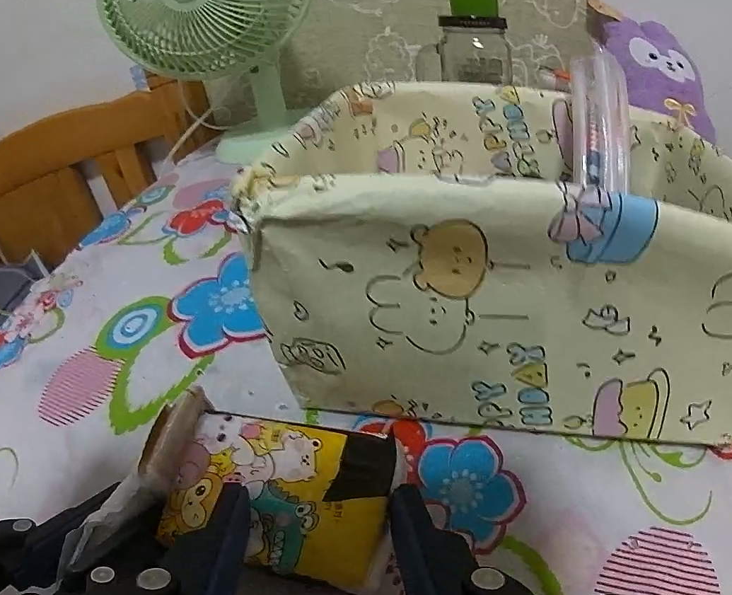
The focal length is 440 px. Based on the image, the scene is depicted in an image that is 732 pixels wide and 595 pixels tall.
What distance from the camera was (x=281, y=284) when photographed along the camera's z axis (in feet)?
0.41

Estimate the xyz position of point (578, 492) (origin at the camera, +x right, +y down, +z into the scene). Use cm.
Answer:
(8.0, 6.6, 13.3)

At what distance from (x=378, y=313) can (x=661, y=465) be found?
0.426ft

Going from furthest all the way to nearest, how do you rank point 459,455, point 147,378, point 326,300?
point 147,378, point 459,455, point 326,300

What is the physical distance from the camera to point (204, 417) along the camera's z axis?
0.453 feet

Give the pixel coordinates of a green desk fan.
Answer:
[209,8]

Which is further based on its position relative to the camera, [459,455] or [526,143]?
[526,143]

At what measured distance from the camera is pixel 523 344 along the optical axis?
12.4 cm

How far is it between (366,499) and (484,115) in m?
0.20

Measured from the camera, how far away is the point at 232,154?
468 millimetres

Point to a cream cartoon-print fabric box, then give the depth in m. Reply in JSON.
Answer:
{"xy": [535, 298], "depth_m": 0.114}

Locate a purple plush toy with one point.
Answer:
(662, 71)

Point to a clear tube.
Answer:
(598,128)

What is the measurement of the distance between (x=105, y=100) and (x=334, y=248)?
0.72 meters

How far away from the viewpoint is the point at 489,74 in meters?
0.40

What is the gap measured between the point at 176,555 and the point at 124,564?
0.147 feet

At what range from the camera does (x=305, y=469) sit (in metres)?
0.12

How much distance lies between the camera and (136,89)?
0.58 m

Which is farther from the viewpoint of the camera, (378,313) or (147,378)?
(147,378)

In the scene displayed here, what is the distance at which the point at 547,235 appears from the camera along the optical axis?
0.10 meters

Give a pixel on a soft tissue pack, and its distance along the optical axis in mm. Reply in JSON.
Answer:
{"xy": [294, 503], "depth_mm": 115}

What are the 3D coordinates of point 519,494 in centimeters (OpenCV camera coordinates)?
(5.6, 6.6, 13.6)
